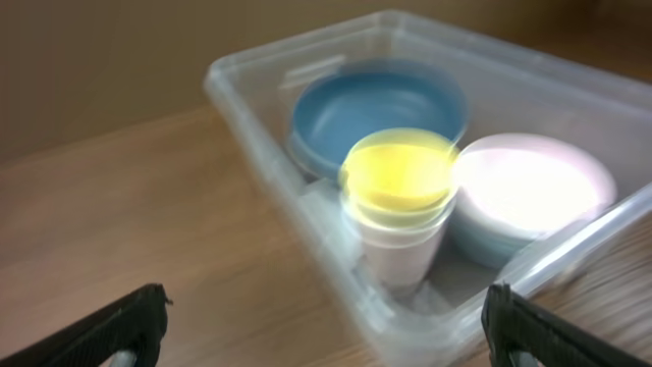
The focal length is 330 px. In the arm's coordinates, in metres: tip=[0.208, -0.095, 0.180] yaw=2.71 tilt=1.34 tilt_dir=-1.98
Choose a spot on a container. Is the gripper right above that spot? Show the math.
Container: pixel (546, 189)
Going straight down, the gripper lands: below the picture
Offset right in the picture: about 0.173 m
Offset up in the picture: about 0.155 m
Picture right, in the arm's axes = (cos(yaw), sin(yaw)) = (cos(2.71), sin(2.71)) = (-0.908, 0.418)
Picture up, in the arm's axes = (-sin(yaw), cos(yaw)) = (-0.418, -0.908)
Move = offset right * picture right + offset up * picture up = 0.173 * (-0.908, 0.418) + 0.155 * (-0.418, -0.908) = (-0.222, -0.068) m
Target = tip + move = (0.208, -0.095) + (-0.222, -0.068) = (-0.014, -0.163) m
Length of the move = sqrt((-0.222)^2 + (-0.068)^2) = 0.232 m
Lined up (within 0.02 m)? 0.232 >= 0.02, so no
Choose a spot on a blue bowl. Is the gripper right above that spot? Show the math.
Blue bowl: pixel (383, 93)
Going straight down, the gripper lands: below the picture
Offset right in the picture: about 0.067 m
Offset up in the picture: about 0.364 m
Picture right, in the arm's axes = (cos(yaw), sin(yaw)) = (cos(2.71), sin(2.71)) = (-0.908, 0.418)
Picture up, in the arm's axes = (-sin(yaw), cos(yaw)) = (-0.418, -0.908)
Move = offset right * picture right + offset up * picture up = 0.067 * (-0.908, 0.418) + 0.364 * (-0.418, -0.908) = (-0.213, -0.303) m
Target = tip + move = (0.208, -0.095) + (-0.213, -0.303) = (-0.005, -0.398) m
Length of the move = sqrt((-0.213)^2 + (-0.303)^2) = 0.370 m
Lined up (within 0.02 m)? 0.370 >= 0.02, so no
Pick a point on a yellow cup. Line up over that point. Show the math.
Yellow cup: pixel (397, 177)
Going straight down, the gripper lands: below the picture
Offset right in the picture: about 0.047 m
Offset up in the picture: about 0.142 m
Picture right, in the arm's axes = (cos(yaw), sin(yaw)) = (cos(2.71), sin(2.71)) = (-0.908, 0.418)
Picture up, in the arm's axes = (-sin(yaw), cos(yaw)) = (-0.418, -0.908)
Move = offset right * picture right + offset up * picture up = 0.047 * (-0.908, 0.418) + 0.142 * (-0.418, -0.908) = (-0.102, -0.109) m
Target = tip + move = (0.208, -0.095) + (-0.102, -0.109) = (0.106, -0.204) m
Length of the move = sqrt((-0.102)^2 + (-0.109)^2) = 0.149 m
Already lined up (within 0.02 m)? 0.149 >= 0.02, so no
